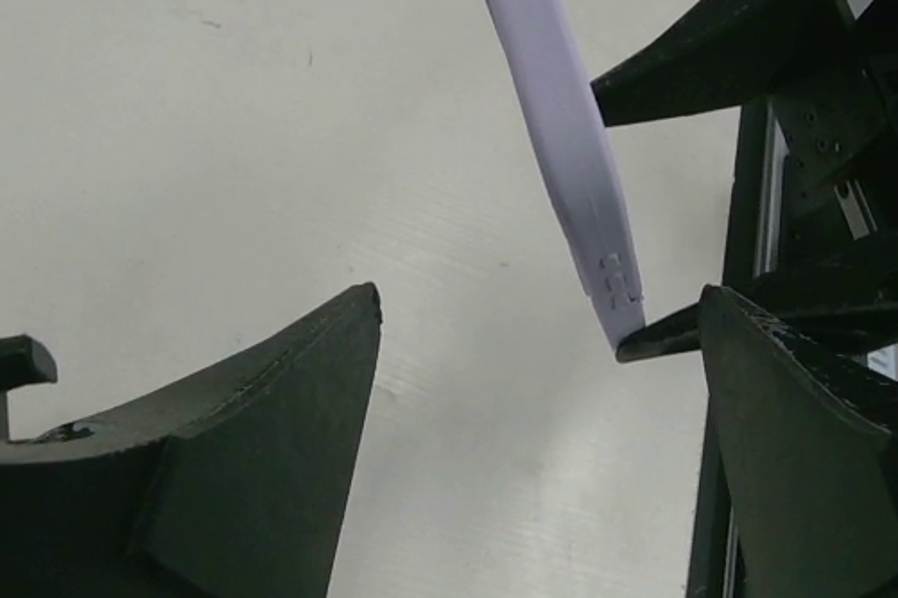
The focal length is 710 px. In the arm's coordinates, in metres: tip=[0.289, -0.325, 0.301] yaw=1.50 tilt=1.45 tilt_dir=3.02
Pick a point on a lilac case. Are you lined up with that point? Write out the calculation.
Lilac case: at (560, 106)
Going straight down, the gripper lands at: (537, 301)
Gap right in the image ≈ -0.012 m (measured parallel to the ground, though from here the point appears right of the landing spot)
Gap up in the image ≈ 0.018 m
Image right, in the arm's axes = (cos(yaw), sin(yaw)) = (cos(1.50), sin(1.50)) = (0.071, 0.997)
Image up, in the arm's axes = (-sin(yaw), cos(yaw)) = (-0.997, 0.071)
Move = gap right · image right + gap up · image up = -0.012 · (0.071, 0.997) + 0.018 · (-0.997, 0.071) = (-0.019, -0.011) m
Target = tip + move = (0.289, -0.325) + (-0.019, -0.011) = (0.270, -0.336) m
Distance to move = √((-0.019)² + (-0.011)²) = 0.022 m
Lined up (within 0.02 m)? 0.022 ≥ 0.02, so no
